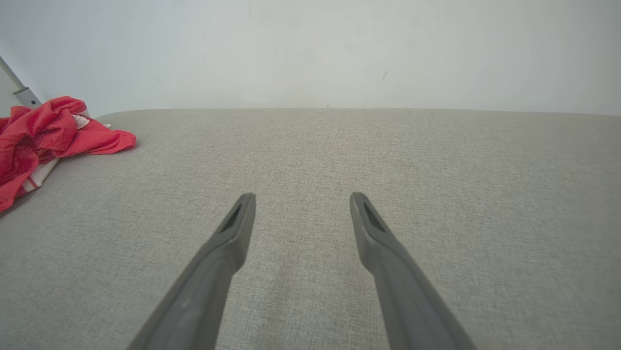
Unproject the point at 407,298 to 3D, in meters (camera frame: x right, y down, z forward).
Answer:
(0.026, 0.033, 0.062)

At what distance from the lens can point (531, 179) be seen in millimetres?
205

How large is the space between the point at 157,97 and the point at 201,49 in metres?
0.220

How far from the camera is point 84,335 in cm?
15.3

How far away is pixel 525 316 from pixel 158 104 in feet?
2.605

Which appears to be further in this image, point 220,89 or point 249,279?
point 220,89

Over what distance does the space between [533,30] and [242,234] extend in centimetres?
53.6

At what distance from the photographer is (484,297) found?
0.463 ft

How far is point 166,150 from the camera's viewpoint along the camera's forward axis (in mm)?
301

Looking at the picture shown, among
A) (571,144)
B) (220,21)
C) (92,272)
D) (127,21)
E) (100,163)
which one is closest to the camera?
(92,272)

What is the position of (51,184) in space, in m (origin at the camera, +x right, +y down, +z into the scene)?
(-0.324, 0.013, 0.282)

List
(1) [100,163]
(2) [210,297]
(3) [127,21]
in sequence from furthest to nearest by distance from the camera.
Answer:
1. (3) [127,21]
2. (1) [100,163]
3. (2) [210,297]

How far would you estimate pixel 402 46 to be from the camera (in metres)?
0.421

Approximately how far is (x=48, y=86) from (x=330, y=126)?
0.961m

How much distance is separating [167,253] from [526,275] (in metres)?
0.258

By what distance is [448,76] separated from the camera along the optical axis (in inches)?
17.12

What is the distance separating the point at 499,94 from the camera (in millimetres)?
432

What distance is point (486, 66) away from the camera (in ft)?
1.343

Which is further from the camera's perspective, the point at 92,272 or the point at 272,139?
the point at 272,139

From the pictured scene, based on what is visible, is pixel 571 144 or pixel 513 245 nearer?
pixel 513 245

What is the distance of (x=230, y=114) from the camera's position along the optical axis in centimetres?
38.8

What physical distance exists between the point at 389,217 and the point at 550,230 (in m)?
0.117

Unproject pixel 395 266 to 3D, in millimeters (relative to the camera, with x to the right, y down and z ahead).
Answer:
(26, 28, 70)
